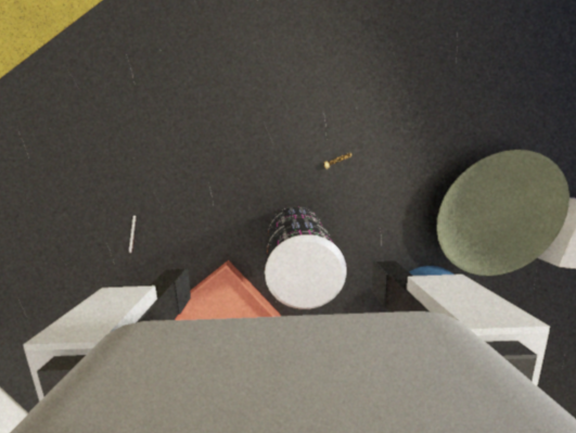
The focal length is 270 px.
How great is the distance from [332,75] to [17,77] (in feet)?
1.09

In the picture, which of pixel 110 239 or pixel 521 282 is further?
pixel 521 282

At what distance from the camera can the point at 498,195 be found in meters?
0.34

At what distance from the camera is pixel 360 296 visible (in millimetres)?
363

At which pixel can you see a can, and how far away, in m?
(303, 259), 0.215 m

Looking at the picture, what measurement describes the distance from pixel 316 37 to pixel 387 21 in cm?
7.3

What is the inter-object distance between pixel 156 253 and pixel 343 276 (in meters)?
0.24

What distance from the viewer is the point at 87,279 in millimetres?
336

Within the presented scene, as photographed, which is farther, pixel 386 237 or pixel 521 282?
pixel 521 282

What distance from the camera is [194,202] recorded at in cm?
32.1

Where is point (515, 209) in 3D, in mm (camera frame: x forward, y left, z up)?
(341, -269, 6)

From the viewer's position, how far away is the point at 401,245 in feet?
1.14

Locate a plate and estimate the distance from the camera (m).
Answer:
(503,213), 0.341 m

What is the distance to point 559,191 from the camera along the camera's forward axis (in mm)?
322

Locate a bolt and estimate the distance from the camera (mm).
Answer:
[336,160], 314 mm

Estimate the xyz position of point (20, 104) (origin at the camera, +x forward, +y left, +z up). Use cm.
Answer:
(28.6, 29.2, 12.0)

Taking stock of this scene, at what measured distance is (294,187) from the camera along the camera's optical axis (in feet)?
1.06

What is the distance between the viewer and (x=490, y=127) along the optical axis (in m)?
0.32

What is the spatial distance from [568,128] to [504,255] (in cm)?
15.4
